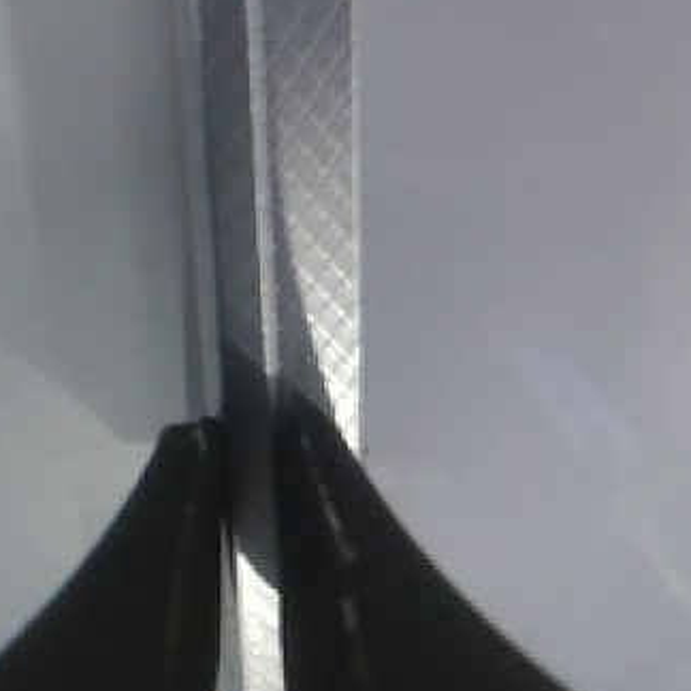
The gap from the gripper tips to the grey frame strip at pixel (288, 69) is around 5.0 cm.
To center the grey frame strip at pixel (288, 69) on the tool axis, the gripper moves 0.4 cm to the right and 4.9 cm up.
